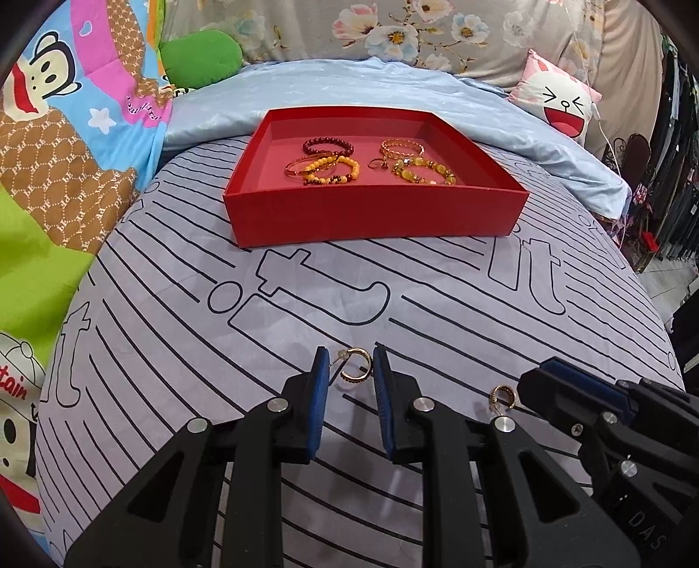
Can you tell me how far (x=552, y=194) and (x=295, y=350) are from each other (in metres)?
0.40

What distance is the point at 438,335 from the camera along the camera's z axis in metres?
0.16

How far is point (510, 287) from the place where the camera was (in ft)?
0.60

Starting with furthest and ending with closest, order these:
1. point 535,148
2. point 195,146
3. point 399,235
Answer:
point 535,148 → point 195,146 → point 399,235

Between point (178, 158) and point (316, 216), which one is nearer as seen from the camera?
point (316, 216)

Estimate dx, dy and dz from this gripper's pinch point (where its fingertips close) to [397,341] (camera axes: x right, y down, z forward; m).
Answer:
(0.028, -0.001, 0.024)

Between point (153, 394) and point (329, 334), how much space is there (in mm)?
117

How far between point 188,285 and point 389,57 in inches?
46.49

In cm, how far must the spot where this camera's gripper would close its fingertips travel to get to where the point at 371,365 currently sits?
1.9

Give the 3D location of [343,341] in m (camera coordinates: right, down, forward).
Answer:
(-0.004, 0.033, 0.152)

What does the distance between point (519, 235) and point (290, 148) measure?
29.2 centimetres

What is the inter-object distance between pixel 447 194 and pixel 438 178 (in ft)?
0.41

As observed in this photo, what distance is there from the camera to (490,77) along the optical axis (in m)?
0.81

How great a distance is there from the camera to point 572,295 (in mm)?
180

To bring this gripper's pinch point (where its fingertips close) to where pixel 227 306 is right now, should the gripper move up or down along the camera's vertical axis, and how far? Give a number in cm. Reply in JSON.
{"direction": "up", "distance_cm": 2.0}

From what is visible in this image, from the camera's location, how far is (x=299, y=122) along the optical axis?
1.062 feet

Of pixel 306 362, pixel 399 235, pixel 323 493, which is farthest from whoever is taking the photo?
pixel 399 235

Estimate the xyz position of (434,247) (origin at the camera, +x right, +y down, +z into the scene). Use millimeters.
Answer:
(67, -29, 204)

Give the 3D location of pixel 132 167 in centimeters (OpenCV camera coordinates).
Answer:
(-30.7, -16.4, 26.0)

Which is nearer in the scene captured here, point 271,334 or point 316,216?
point 271,334

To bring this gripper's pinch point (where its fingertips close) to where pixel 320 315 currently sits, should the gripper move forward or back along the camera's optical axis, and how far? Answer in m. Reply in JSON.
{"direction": "forward", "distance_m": 0.032}

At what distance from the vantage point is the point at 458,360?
0.481 feet

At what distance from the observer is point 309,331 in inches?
6.11

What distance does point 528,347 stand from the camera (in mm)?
151

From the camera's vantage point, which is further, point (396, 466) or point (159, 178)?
point (159, 178)

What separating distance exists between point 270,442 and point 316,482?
65mm

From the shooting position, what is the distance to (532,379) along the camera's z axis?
0.09 m
